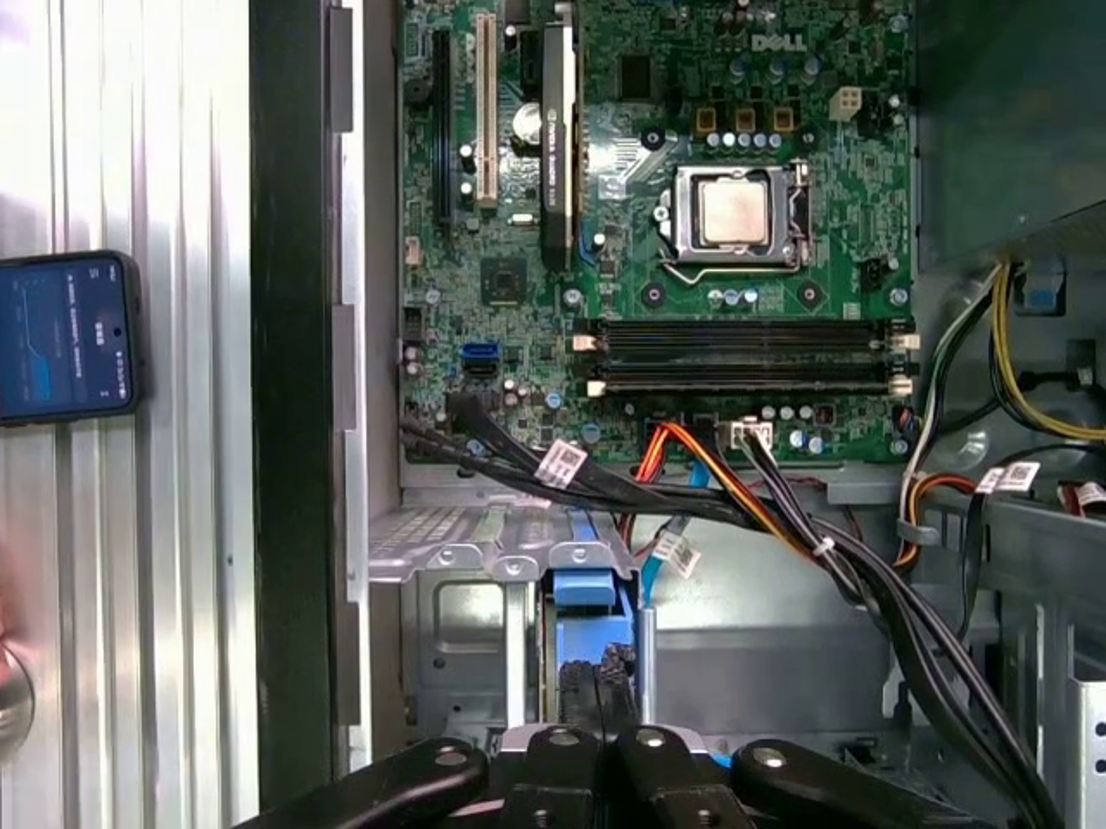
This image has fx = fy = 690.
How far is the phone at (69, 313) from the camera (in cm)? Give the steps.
Physical size ≈ 7.9 cm
Edge pixels: (68, 255), (71, 419)
Apparent size = sqrt((71 - 68)^2 + (419 - 255)^2) = 164 px
Depth = focal length * physical size / apparent size = 690 * 7.9 / 164 = 33.2 cm
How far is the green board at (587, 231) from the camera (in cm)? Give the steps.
Physical size ≈ 24.1 cm
Edge pixels: (405, 231), (909, 231)
Apparent size = 909 - 405 = 504 px
Depth = focal length * physical size / apparent size = 690 * 24.1 / 504 = 33.0 cm
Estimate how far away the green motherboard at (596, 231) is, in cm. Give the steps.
Physical size ≈ 24.2 cm
Edge pixels: (403, 231), (909, 231)
Apparent size = 909 - 403 = 506 px
Depth = focal length * physical size / apparent size = 690 * 24.2 / 506 = 33.0 cm
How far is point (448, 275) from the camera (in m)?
0.323
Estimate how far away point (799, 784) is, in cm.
10.4
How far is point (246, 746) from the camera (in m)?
0.342
